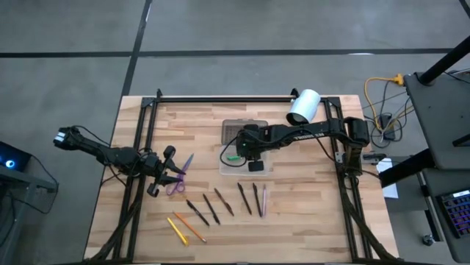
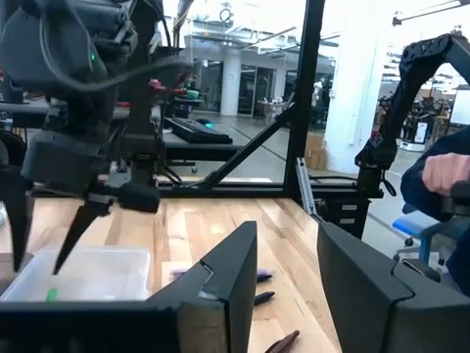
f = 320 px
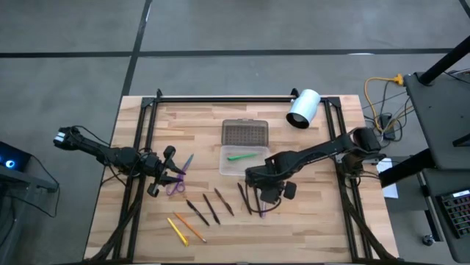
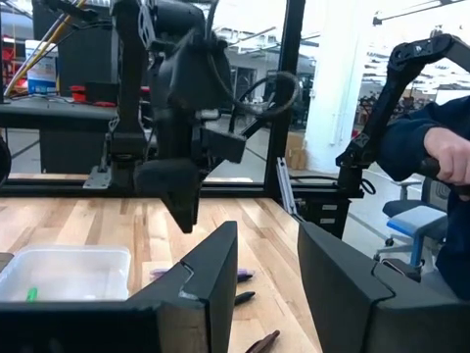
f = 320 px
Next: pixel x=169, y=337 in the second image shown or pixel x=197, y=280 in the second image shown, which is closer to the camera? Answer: Pixel x=169, y=337 in the second image shown
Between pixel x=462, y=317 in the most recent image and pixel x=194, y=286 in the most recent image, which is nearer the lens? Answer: Pixel x=462, y=317 in the most recent image
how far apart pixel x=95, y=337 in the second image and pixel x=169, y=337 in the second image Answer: 0.3in
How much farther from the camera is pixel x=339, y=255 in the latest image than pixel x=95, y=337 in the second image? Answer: 1.6in
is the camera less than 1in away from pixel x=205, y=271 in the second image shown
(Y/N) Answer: N
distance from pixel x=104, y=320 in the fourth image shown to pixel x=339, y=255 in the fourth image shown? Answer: 2.3in
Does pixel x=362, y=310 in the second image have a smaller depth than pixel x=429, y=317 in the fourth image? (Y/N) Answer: N
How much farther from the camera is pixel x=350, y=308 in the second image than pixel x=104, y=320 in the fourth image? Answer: 1.6in
